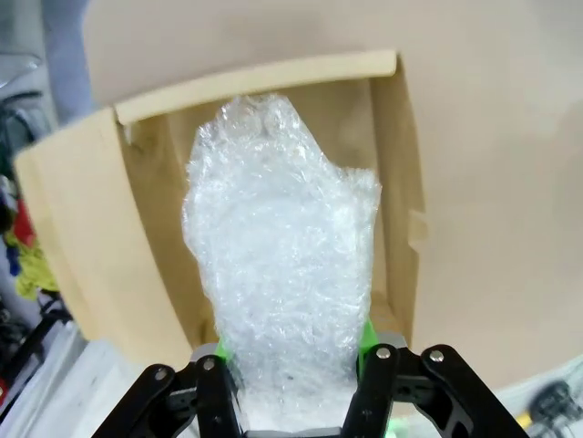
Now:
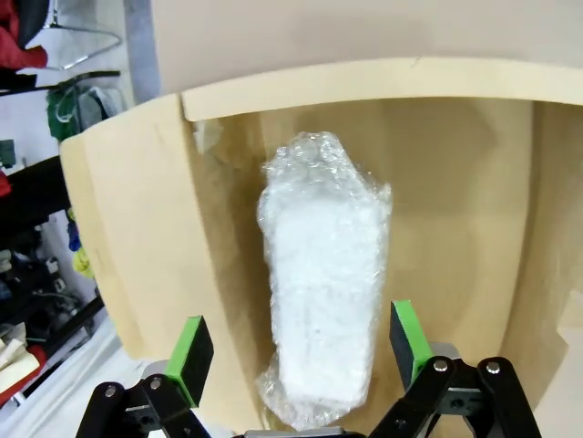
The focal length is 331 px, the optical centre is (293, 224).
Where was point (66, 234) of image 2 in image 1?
[5, 261]
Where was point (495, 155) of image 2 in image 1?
[348, 124]
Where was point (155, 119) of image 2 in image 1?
[97, 126]
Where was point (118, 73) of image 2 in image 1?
[40, 93]
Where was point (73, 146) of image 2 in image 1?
[27, 159]
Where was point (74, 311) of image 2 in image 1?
[22, 340]
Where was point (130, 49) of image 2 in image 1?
[50, 69]
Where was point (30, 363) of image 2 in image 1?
out of view
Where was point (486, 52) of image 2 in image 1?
[334, 48]
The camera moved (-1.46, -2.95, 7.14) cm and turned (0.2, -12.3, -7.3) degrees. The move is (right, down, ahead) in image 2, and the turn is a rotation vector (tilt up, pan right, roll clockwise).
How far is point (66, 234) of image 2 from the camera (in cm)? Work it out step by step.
Match in image 1: (5, 261)
Lens distortion: too large to triangulate
Depth ≈ 164.6 cm
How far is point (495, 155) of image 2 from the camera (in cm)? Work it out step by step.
Match in image 1: (348, 124)
Lens distortion: too large to triangulate
Depth ≈ 17.9 cm
